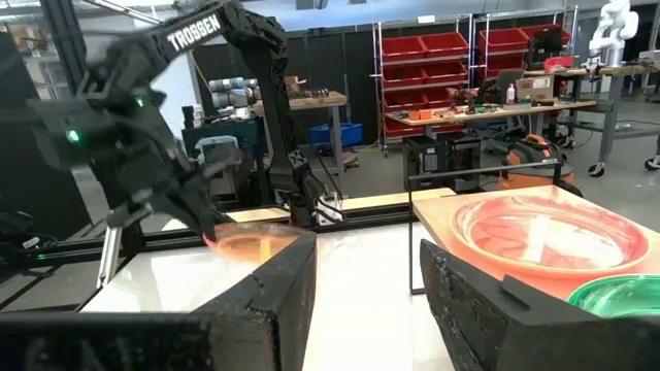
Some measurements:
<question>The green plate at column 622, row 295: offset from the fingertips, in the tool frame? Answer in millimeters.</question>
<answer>Right 175 mm, down 83 mm and forward 78 mm.</answer>
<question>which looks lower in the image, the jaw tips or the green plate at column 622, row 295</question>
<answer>The green plate at column 622, row 295.</answer>
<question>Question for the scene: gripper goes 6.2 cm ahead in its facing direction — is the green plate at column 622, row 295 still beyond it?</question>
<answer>Yes.</answer>
